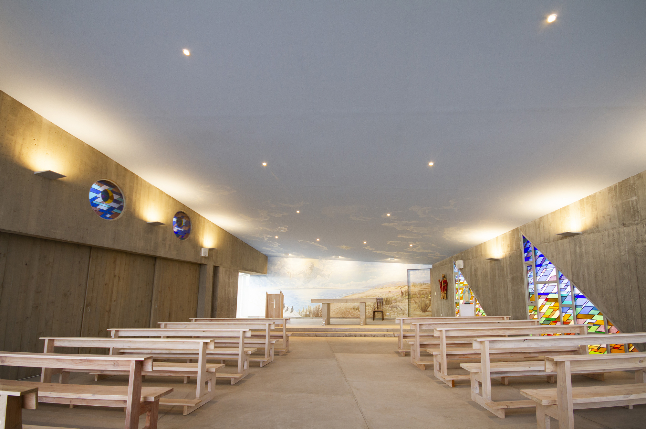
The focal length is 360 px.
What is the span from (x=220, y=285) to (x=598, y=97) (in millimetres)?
10041

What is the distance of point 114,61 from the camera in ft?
13.0

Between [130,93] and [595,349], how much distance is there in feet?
26.3

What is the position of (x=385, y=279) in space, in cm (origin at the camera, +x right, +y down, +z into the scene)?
(259, 270, 1486)

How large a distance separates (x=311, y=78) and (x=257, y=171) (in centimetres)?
297

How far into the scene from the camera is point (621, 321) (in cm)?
515

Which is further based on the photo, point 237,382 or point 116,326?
point 116,326

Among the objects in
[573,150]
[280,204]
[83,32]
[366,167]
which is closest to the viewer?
[83,32]

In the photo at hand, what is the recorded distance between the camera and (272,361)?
5.99 metres

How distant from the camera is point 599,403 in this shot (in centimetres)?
278

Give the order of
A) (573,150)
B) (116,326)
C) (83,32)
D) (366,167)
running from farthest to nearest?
(116,326), (366,167), (573,150), (83,32)

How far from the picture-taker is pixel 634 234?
5.01 meters

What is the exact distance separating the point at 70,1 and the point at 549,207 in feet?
24.9

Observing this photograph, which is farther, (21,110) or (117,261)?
(117,261)

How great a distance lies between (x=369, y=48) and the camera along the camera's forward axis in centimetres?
326

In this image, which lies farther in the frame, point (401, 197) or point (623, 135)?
point (401, 197)

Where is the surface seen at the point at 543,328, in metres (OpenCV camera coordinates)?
(2.95, 1.52, 4.78)

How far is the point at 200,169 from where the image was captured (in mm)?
6668

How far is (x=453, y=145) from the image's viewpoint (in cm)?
477

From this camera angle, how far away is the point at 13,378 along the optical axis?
4773 mm

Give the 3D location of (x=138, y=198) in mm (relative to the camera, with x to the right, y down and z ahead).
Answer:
(-3739, -317, 7230)

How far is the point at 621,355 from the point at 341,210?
5.79m

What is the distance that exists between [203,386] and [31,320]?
128 inches
